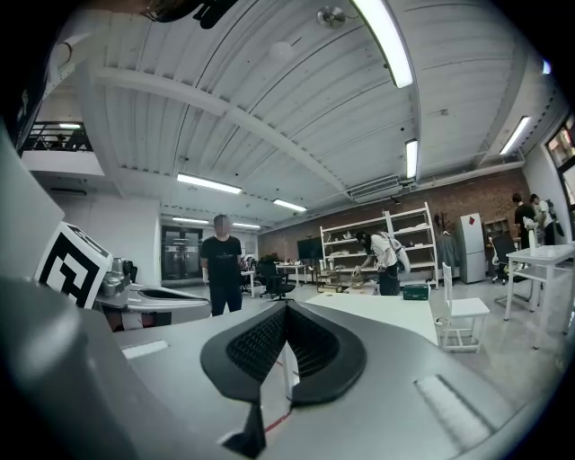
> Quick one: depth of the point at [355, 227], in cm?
~385.0 centimeters.
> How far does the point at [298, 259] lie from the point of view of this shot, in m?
~5.421 meters.
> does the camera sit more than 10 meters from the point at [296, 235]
No.
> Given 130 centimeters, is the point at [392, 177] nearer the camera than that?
No.
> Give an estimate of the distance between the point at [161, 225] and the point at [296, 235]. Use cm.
~548.2 centimeters.
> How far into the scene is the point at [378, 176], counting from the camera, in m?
~2.914 meters.
